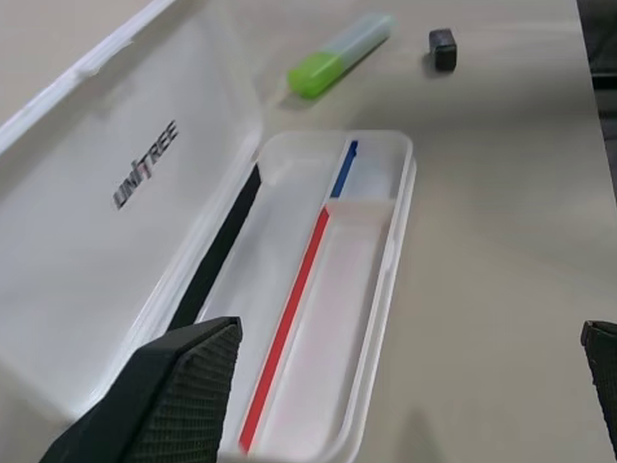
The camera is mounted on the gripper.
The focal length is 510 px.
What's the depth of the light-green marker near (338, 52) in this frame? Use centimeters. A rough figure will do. The light-green marker near (338, 52) appears at a camera distance of 34 cm.
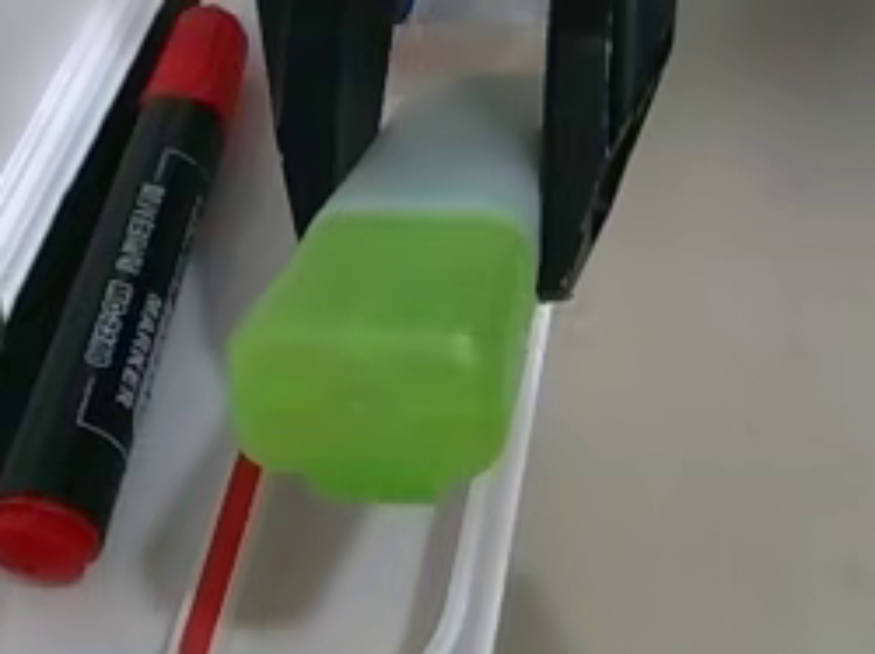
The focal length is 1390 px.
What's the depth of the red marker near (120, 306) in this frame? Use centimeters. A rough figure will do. The red marker near (120, 306) appears at a camera distance of 21 cm.
